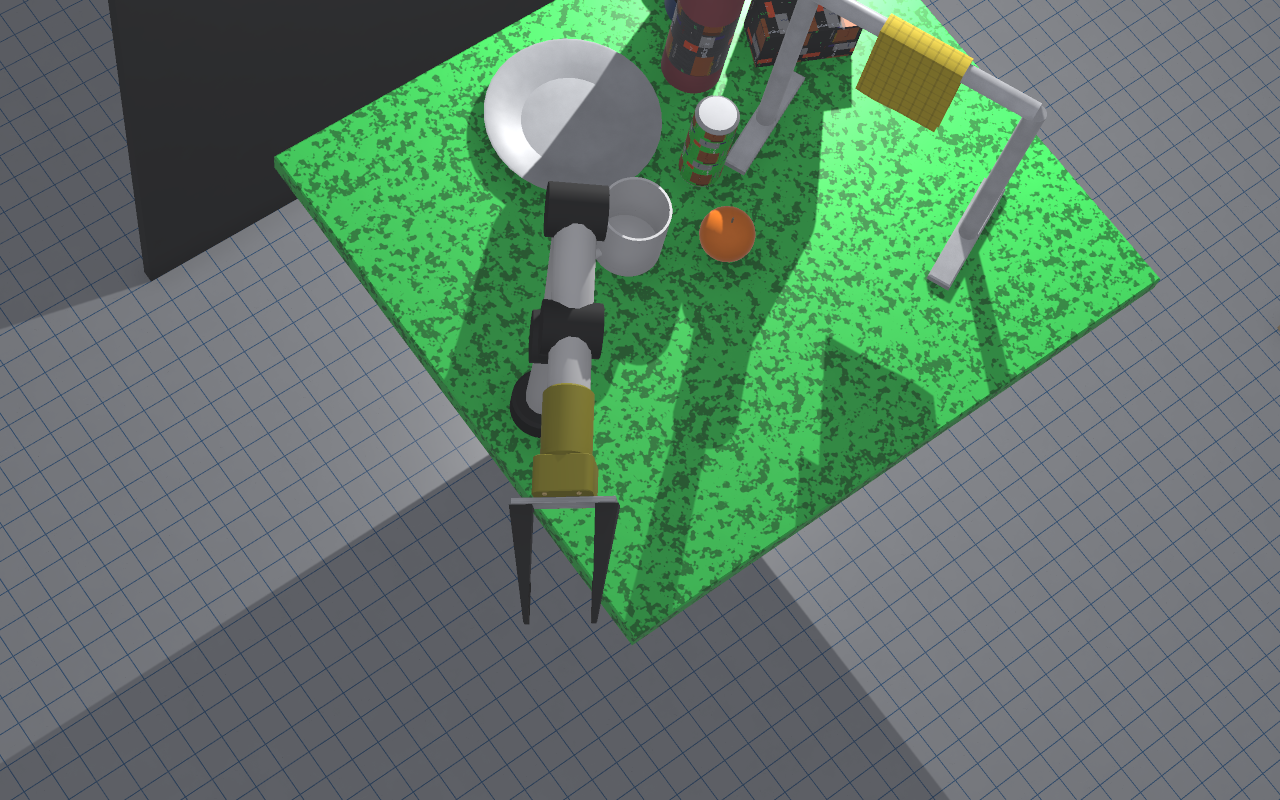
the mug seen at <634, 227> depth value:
2.73 m
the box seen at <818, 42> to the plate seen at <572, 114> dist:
0.32 m
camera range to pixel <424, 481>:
3.56 m
